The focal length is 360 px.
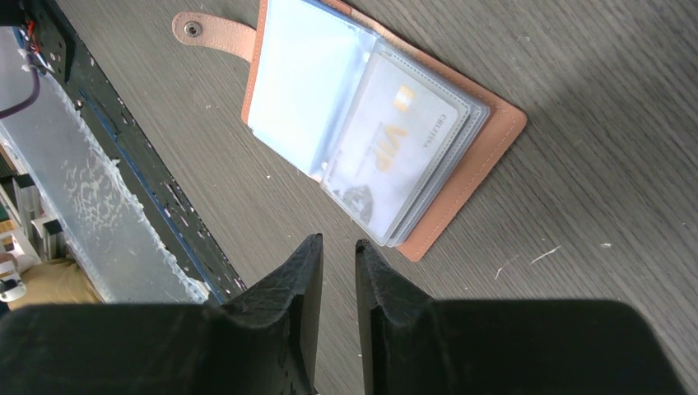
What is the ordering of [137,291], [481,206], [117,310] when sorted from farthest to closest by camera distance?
1. [137,291]
2. [481,206]
3. [117,310]

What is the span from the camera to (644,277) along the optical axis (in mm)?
147

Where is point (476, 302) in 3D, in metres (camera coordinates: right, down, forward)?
(0.013, 0.010, 0.035)

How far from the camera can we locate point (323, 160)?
22.0cm

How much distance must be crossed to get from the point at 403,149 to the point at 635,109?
0.090m

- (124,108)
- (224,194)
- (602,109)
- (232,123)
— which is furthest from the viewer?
(124,108)

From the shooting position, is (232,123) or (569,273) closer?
(569,273)

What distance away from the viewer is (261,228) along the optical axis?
0.301 meters

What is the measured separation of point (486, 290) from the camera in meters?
0.193

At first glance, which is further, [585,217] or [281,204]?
[281,204]

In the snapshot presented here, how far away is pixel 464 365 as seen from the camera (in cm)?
3.1

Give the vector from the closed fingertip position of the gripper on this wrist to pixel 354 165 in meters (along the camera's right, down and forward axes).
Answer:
(0.008, -0.038, 0.051)

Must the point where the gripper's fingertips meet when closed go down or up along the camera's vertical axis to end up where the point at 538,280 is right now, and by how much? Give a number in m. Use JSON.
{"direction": "down", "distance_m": 0.020}

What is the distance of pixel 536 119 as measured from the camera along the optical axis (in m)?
0.150

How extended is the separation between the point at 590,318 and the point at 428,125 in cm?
13.8

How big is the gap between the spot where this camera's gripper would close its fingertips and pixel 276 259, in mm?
168

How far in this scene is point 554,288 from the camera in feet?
0.561

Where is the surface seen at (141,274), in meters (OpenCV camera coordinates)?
(-0.300, 0.107, 0.523)

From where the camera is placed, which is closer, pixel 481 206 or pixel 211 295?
pixel 481 206

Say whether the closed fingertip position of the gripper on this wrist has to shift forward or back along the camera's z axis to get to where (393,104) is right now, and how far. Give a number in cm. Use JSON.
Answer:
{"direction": "forward", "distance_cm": 2.2}

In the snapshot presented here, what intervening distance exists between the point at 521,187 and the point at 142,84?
33.7 centimetres

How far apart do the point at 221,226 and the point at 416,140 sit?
0.237m

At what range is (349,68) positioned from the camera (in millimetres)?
184

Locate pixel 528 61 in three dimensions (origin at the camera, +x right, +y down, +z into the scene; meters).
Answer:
(0.075, -0.057, 0.144)

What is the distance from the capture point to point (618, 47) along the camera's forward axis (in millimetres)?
126

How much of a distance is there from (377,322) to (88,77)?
0.473m
